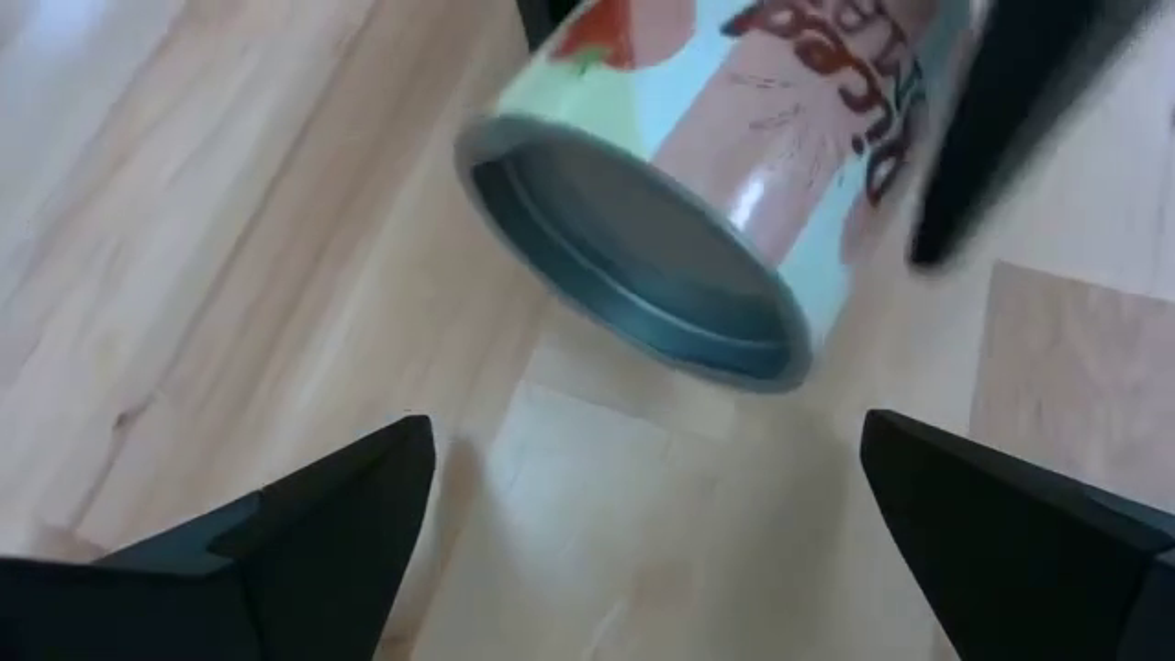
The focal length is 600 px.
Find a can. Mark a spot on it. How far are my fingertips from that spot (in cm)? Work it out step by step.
Where the fingertips would meet: pixel (648, 440), depth: about 11.0 cm
Can: pixel (687, 158), depth: about 7.2 cm
Forward = object depth - fingertip depth = 7.2 - 11.0 = -3.8 cm
Right of the fingertips: about 0.1 cm
Down from the fingertips: about -4.1 cm
Straight-line distance = sqrt(forward^2 + right^2 + down^2) = sqrt((-3.8)^2 + 0.1^2 + (-4.1)^2) = 5.6 cm
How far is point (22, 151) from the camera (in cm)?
15.4
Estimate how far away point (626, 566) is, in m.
0.112
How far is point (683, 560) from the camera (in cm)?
11.2
